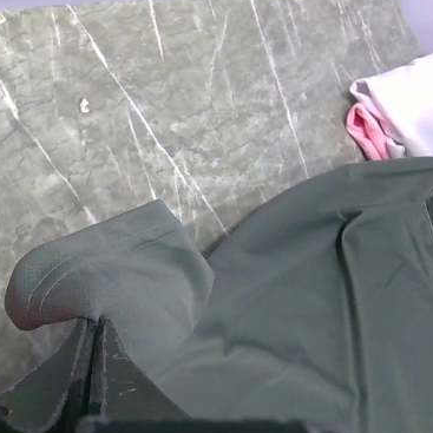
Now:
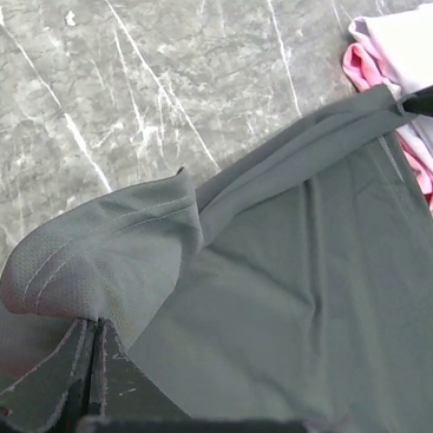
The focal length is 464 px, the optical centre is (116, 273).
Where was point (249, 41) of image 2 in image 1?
[257, 110]
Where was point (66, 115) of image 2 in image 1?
[85, 207]
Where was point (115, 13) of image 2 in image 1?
[127, 95]
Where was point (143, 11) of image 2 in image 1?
[154, 90]
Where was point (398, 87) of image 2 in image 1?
[402, 148]
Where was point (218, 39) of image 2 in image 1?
[228, 111]
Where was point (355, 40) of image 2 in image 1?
[357, 101]
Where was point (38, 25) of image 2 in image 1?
[52, 115]
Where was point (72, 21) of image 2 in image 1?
[86, 108]
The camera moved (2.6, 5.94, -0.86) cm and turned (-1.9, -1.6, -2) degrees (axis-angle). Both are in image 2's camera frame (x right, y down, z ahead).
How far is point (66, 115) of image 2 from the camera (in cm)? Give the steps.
Same point in image 1: (85, 207)
Lens distortion: small
Corrected for the turn = (85, 207) rotated by (1.9, 1.6, 2) degrees = (100, 191)
Disparity in y = 191 − 115 = 76 px
Pixels from centre = 191 − 273 = -82 px
Depth = (focal length × move down − pixels from centre × move ahead) / disparity = (464 × 5.94 − (-82) × (-0.86)) / 76 = (2756.16 − 70.52) / 76 = 2685.64 / 76 = 35.3 cm
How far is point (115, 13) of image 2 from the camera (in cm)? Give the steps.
Same point in image 1: (127, 95)
Lens distortion: small
Corrected for the turn = (127, 95) rotated by (1.9, 1.6, 2) degrees = (147, 78)
Disparity in y = 78 − 13 = 65 px
Pixels from centre = 78 − 273 = -195 px
Depth = (focal length × move down − pixels from centre × move ahead) / disparity = (464 × 5.94 − (-195) × (-0.86)) / 65 = (2756.16 − 167.7) / 65 = 2588.46 / 65 = 39.8 cm
